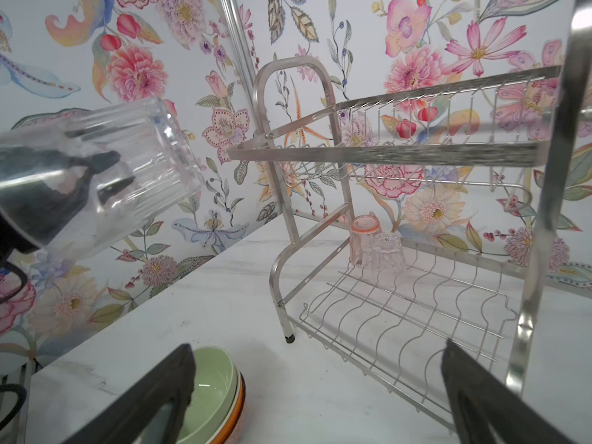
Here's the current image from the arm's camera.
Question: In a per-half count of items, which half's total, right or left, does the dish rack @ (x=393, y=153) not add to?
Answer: left

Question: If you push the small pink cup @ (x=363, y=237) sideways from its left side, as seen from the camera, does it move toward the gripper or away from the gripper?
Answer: away from the gripper

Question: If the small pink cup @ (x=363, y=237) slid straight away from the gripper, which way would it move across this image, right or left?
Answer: right

